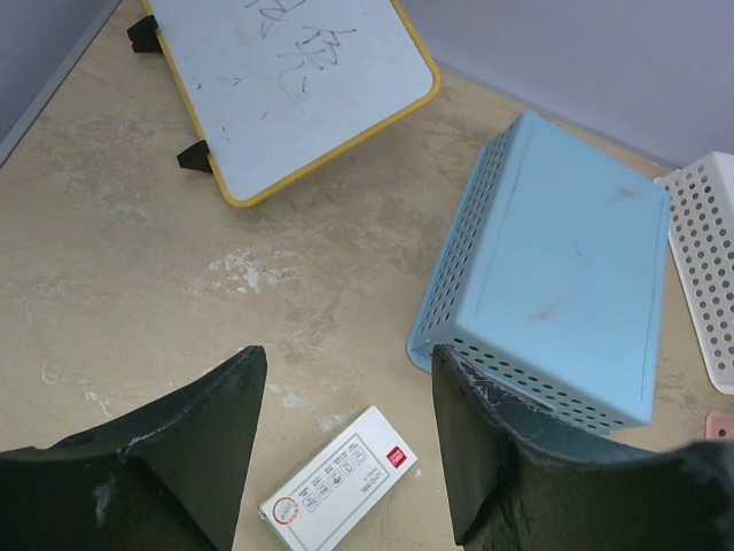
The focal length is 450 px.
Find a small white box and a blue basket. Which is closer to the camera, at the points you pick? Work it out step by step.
Small white box: at (333, 493), depth ≈ 32.2 cm
Blue basket: at (544, 293), depth ≈ 38.0 cm
Depths: 32.2 < 38.0
Answer: small white box
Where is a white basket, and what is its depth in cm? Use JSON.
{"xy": [702, 188], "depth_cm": 54.7}
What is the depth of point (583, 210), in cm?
43.1
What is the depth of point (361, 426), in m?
0.346
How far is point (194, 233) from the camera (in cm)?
39.8
